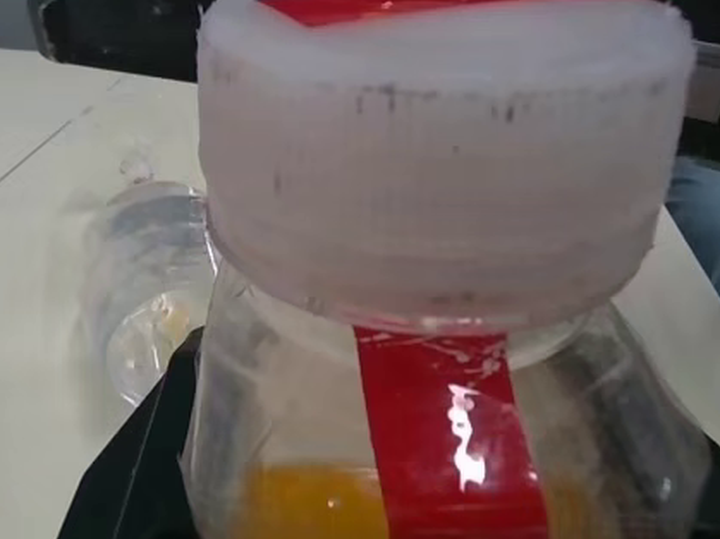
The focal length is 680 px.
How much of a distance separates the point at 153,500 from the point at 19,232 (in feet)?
1.102

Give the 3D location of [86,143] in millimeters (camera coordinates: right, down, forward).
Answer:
(-187, -86, 454)

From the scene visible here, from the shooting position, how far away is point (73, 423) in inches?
9.46

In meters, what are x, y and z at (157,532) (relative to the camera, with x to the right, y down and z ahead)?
(-0.018, 0.023, 0.059)

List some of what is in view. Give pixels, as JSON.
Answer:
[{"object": "bottle", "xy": [439, 423]}]

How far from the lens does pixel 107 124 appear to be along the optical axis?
1.590ft

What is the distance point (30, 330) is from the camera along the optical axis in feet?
0.929

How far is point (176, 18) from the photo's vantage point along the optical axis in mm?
80

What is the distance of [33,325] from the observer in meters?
0.286

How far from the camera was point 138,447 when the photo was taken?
0.067 meters

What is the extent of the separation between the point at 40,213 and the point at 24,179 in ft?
0.167

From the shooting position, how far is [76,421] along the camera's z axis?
241 millimetres

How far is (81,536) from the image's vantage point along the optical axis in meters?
0.059

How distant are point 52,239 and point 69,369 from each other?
0.363 feet
